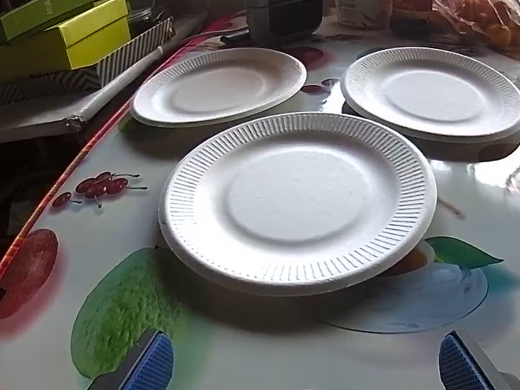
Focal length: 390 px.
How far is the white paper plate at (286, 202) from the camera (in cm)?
24.0
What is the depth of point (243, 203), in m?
0.25
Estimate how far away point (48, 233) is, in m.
0.24
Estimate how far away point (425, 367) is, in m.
0.16
